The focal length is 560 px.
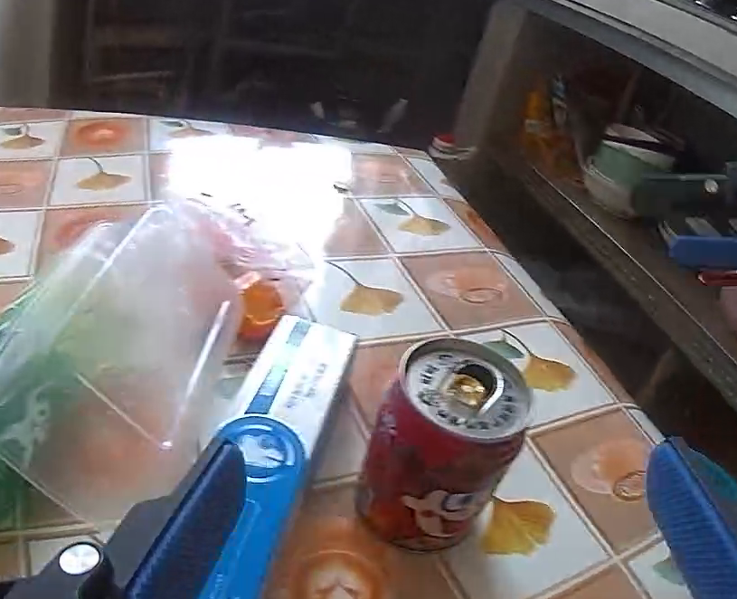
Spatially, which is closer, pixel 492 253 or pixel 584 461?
pixel 584 461

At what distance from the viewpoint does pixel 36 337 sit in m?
0.210

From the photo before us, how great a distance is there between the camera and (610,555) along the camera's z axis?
0.265 metres

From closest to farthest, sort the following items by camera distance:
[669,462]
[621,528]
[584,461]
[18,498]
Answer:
[669,462] → [18,498] → [621,528] → [584,461]

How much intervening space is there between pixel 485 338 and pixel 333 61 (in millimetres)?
1308

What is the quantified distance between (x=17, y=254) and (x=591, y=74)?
47.03 inches

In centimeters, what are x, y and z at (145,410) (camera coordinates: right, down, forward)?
(-9.4, 4.5, 21.5)

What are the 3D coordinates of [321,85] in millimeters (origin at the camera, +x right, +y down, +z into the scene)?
(-147, -614, 1517)

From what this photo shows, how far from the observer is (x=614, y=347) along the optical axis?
1.241m

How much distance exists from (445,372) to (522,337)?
0.651ft

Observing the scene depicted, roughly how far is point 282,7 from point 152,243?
1.340 meters

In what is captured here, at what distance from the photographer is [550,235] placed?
4.555ft

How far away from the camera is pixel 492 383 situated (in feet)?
0.767

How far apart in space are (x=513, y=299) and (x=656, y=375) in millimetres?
525

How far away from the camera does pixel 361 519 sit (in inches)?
10.32

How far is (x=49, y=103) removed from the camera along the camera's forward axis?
1.071 meters

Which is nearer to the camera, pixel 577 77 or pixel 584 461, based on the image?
pixel 584 461

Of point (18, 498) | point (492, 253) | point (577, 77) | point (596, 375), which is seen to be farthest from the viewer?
point (577, 77)

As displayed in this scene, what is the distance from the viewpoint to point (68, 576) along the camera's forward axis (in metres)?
0.069

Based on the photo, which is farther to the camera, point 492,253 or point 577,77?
point 577,77

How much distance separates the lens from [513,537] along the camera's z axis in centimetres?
26.9

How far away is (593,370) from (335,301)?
0.204 m

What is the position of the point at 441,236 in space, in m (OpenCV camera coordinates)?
(0.068, -0.058, 0.510)
